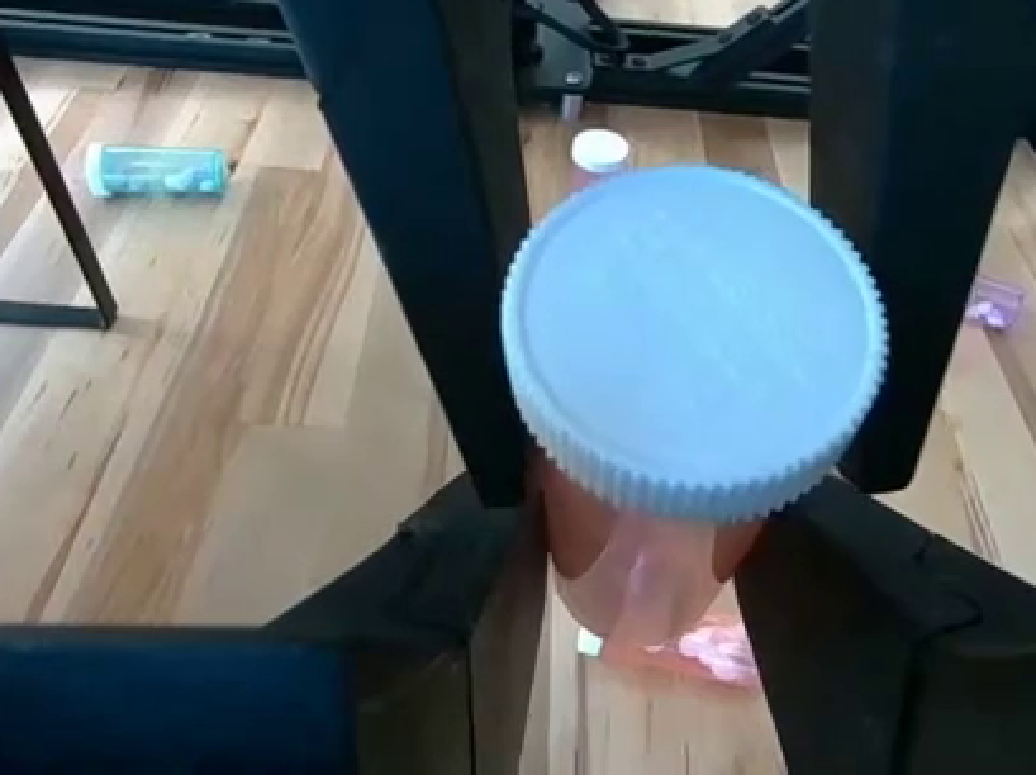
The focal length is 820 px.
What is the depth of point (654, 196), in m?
0.06
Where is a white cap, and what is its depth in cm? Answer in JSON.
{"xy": [690, 297], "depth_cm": 6.0}
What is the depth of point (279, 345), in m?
0.37
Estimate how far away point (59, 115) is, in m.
0.47
